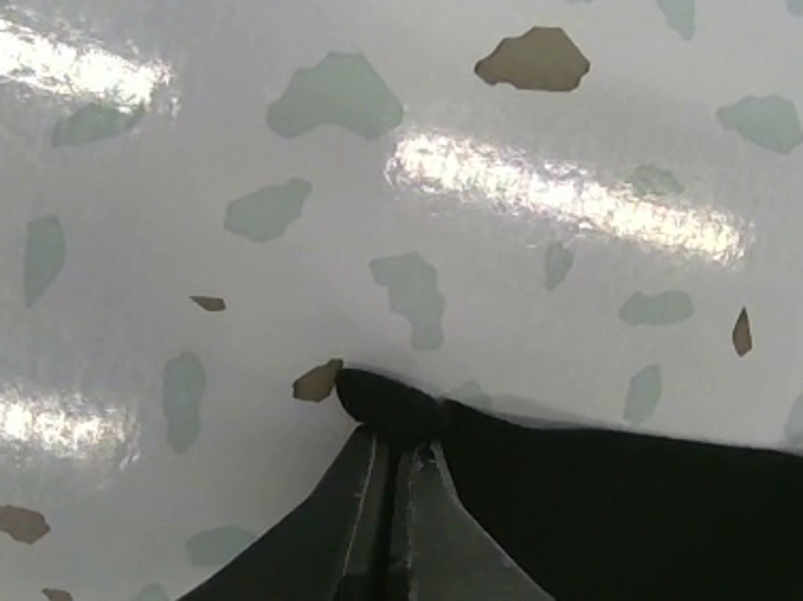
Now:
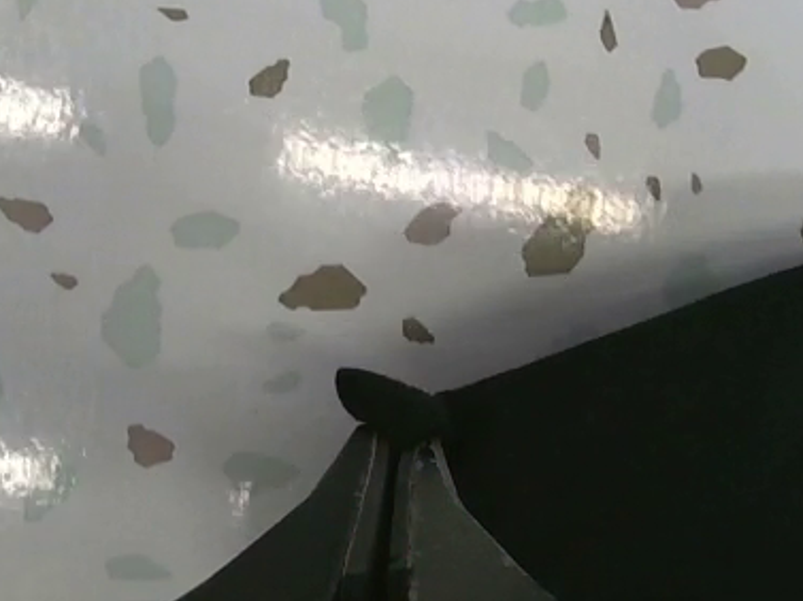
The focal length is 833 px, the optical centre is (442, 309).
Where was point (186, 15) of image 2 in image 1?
[225, 305]
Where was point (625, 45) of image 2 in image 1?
[761, 349]
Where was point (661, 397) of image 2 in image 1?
out of view
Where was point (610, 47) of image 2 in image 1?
[742, 348]
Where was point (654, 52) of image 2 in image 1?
[798, 357]
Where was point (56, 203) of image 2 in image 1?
[55, 511]
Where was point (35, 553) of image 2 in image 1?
out of view
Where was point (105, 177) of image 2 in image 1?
[114, 485]
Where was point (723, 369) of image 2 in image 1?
out of view
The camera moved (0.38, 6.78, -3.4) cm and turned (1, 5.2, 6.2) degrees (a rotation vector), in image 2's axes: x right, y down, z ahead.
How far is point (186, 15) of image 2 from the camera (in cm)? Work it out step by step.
Match in image 1: (225, 305)
Lens distortion: small
With the camera's turn undone = (225, 305) rotated by (-1, -5.2, -6.2) degrees = (144, 348)
Shift in y = 348 - 15 = 333 px
Pixels from centre = 348 - 309 = 39 px
Depth = (focal length * move down - pixels from centre * move ahead) / shift = (833 * 6.78 - 39 * (-3.4)) / 333 = (5647.74 - (-132.6)) / 333 = 5780.34 / 333 = 17.4 cm
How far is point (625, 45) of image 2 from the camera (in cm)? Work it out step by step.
Match in image 1: (761, 349)
Lens distortion: small
With the camera's turn undone = (761, 349) rotated by (-1, -5.2, -6.2) degrees = (680, 332)
Shift in y = 332 - 45 = 287 px
Pixels from centre = 332 - 309 = 23 px
Depth = (focal length * move down - pixels from centre * move ahead) / shift = (833 * 6.78 - 23 * (-3.4)) / 287 = (5647.74 - (-78.2)) / 287 = 5725.94 / 287 = 20.0 cm
